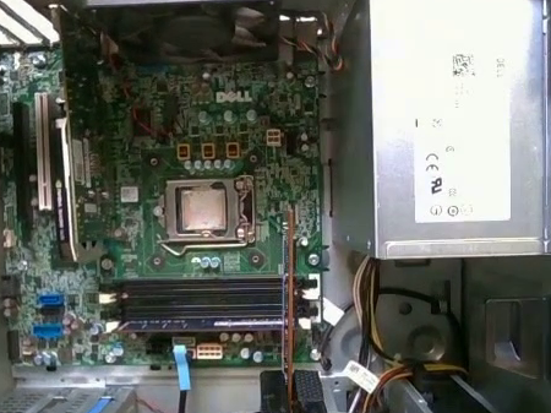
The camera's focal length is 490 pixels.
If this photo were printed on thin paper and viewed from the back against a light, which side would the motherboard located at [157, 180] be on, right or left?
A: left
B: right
B: right
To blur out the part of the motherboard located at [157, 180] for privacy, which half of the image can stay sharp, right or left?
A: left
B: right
B: right
